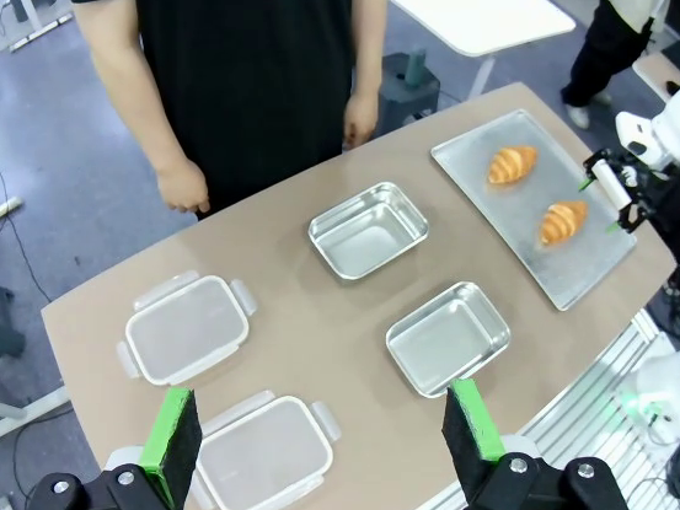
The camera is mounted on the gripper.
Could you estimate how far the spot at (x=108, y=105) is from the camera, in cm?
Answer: 203
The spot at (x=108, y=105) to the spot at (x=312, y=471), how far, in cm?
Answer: 216
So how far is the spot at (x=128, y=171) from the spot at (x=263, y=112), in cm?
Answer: 140
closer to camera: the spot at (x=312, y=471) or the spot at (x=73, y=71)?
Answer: spot at (x=312, y=471)
